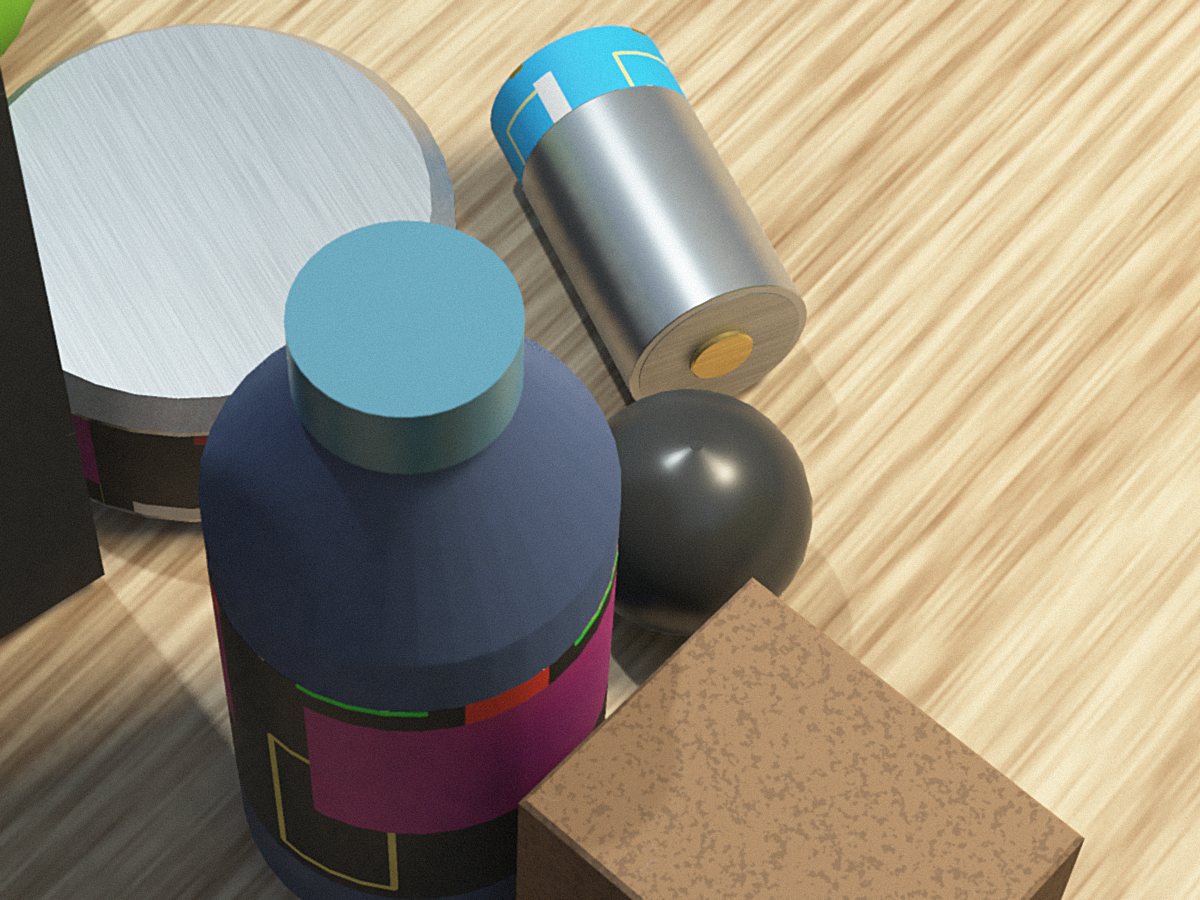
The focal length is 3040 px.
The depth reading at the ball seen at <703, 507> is 47 centimetres.
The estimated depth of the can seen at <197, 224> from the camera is 50 centimetres.
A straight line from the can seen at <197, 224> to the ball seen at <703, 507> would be 10 centimetres long.
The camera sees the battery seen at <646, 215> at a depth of 51 centimetres.
